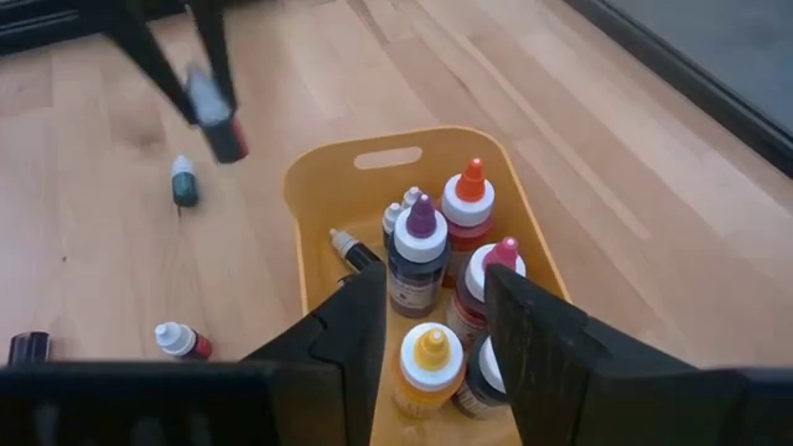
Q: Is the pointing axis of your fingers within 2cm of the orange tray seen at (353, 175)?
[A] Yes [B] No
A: [B]
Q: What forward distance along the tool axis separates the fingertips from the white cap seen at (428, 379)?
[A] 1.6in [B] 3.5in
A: [A]
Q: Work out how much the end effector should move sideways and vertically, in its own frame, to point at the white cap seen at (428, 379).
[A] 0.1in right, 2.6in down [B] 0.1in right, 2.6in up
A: [A]
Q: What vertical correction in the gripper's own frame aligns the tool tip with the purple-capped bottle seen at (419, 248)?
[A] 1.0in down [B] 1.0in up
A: [A]
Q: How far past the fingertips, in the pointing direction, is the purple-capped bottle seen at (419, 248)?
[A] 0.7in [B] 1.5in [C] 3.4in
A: [C]
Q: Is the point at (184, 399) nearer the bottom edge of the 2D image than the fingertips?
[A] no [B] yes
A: [B]
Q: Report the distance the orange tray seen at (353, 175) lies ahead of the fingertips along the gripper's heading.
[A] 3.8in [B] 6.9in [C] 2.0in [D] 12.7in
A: [B]
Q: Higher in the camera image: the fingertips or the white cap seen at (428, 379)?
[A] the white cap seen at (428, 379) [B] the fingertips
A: [B]
